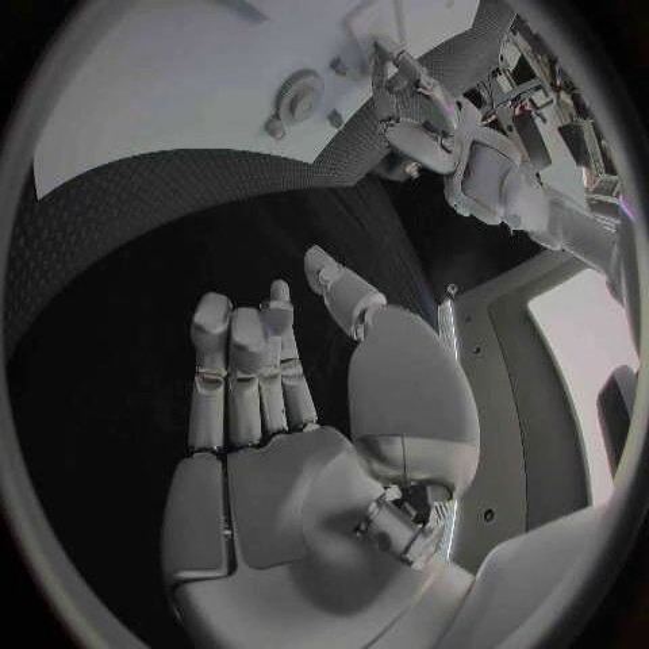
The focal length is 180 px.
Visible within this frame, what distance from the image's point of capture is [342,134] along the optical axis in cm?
29.2

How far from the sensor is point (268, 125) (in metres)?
0.159

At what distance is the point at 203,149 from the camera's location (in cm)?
13.2

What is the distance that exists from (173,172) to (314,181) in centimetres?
37.4

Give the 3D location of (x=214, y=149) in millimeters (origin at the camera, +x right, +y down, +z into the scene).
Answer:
(-113, -152, 143)

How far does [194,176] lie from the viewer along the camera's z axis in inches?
5.95

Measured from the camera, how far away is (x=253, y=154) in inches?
7.75

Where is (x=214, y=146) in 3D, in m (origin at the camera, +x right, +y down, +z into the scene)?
(-0.110, -0.150, 0.138)

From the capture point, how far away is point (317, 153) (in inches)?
11.83

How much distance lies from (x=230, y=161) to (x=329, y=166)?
304 mm

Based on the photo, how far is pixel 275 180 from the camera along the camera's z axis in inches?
11.63

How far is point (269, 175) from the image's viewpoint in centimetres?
26.7
